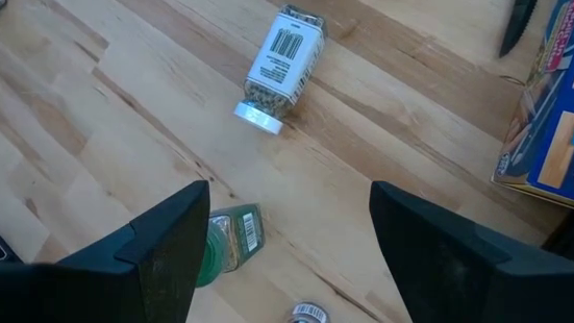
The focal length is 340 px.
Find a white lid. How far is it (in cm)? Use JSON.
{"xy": [261, 120], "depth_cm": 28.9}
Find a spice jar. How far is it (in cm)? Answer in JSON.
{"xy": [280, 71], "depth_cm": 28.5}
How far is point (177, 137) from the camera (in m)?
0.355
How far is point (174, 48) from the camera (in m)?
0.364
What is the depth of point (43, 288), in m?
0.036
